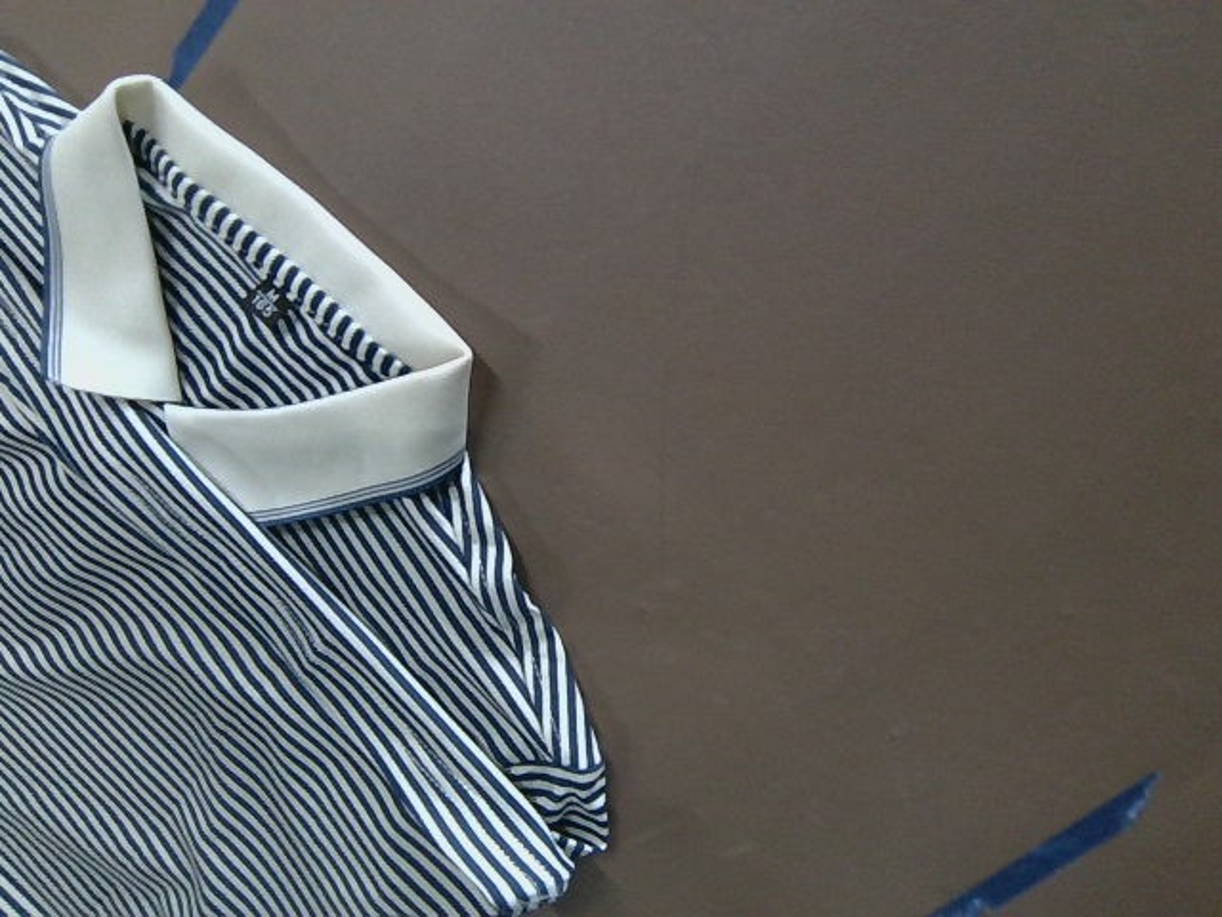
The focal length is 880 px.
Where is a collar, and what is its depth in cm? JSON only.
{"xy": [316, 457], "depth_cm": 32.8}
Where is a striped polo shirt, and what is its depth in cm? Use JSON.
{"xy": [291, 696], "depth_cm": 34.9}
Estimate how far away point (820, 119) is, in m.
0.267
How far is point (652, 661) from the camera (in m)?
0.313
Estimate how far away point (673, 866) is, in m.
0.325
